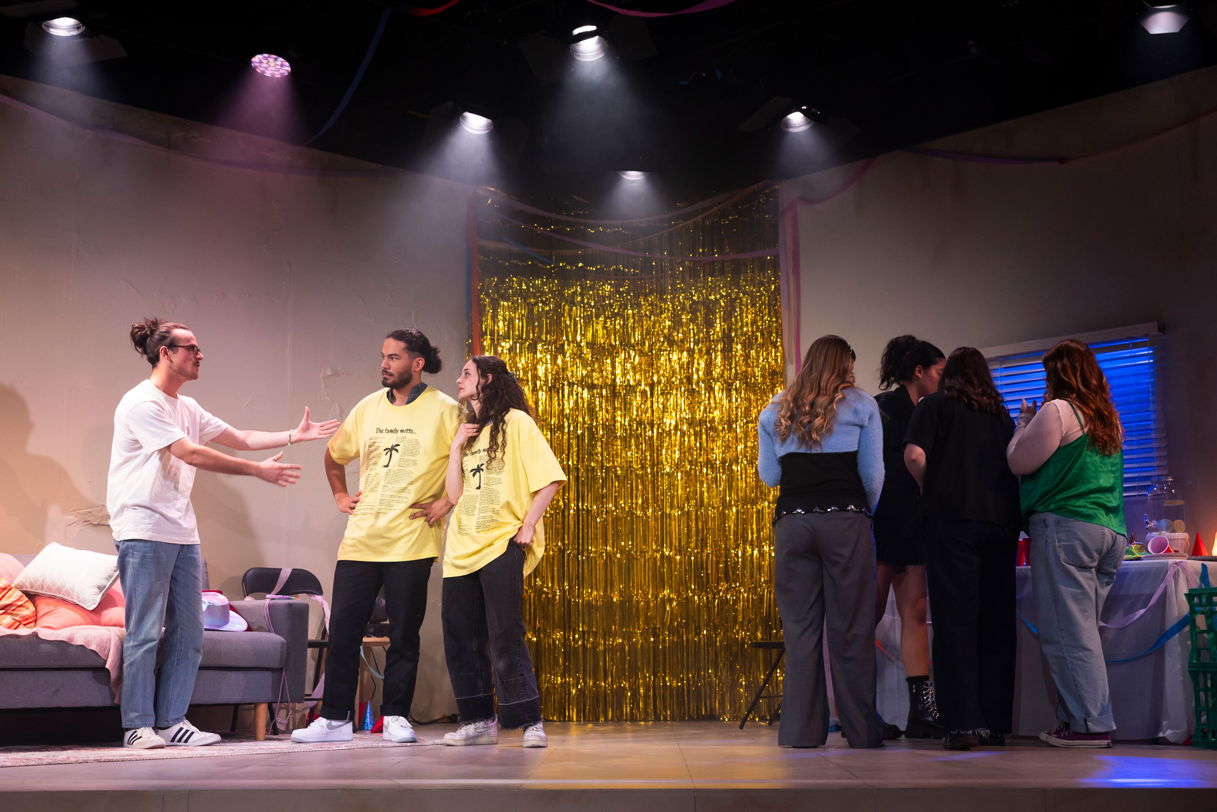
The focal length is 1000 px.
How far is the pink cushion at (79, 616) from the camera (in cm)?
406.2
